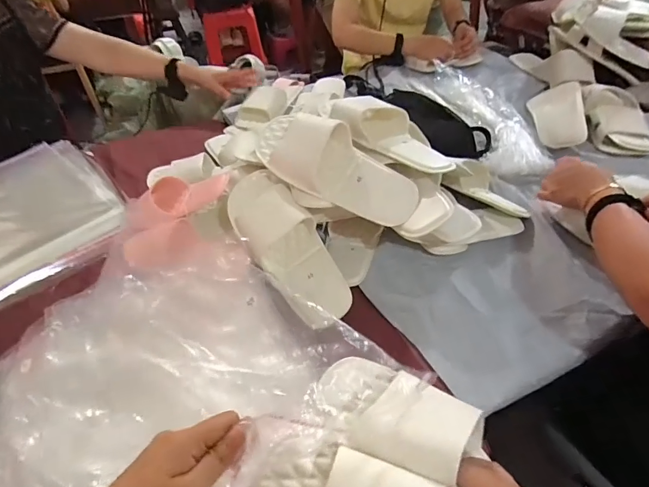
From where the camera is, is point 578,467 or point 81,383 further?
point 578,467

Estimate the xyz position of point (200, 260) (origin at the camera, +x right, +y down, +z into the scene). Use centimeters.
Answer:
(-18.7, 2.6, 62.3)

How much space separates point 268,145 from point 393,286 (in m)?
0.297

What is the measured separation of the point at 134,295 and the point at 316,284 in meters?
0.249

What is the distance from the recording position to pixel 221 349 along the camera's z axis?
51.3 centimetres

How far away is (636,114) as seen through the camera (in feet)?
2.791

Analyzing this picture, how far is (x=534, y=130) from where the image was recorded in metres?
0.873

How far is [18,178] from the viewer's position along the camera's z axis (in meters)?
0.854

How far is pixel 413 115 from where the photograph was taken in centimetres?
90.2

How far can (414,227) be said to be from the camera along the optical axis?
578mm

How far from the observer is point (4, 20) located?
0.912 meters

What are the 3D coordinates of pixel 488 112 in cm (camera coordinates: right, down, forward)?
(37.1, -29.6, 93.5)

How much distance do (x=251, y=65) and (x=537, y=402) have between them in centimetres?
111.5

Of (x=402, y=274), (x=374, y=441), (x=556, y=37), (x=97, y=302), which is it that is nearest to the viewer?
(x=374, y=441)

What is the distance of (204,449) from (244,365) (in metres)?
0.216

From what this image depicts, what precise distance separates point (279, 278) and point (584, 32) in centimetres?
92.3

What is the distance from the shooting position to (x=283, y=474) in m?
0.338

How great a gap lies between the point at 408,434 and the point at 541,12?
120.6cm

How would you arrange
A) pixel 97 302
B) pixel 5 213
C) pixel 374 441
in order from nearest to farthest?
pixel 374 441 < pixel 97 302 < pixel 5 213

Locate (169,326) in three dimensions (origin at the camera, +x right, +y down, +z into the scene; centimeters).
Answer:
(-19.4, 10.4, 51.5)

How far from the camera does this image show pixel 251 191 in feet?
2.127

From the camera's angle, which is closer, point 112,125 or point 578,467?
point 578,467

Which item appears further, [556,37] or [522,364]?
[556,37]
